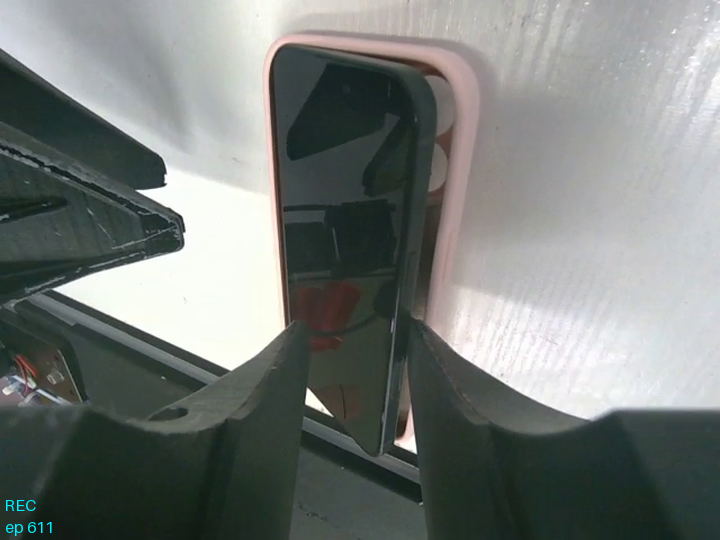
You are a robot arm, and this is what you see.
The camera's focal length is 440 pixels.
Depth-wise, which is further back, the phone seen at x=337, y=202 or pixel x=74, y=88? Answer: Pixel x=74, y=88
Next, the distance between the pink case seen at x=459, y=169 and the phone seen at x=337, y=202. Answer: Around 41 millimeters
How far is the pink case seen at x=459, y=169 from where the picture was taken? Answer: Around 141 millimeters
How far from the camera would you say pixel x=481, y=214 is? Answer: Around 148 millimeters
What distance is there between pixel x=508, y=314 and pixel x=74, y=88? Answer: Around 220 millimeters
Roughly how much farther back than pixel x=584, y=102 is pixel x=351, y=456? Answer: Around 137 millimeters
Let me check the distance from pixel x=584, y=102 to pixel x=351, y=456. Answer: Around 216 millimeters
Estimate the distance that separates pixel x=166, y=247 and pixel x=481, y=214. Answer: Around 104 millimeters
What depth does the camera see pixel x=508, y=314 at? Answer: Around 162 millimeters
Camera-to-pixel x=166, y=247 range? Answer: Around 142 millimeters
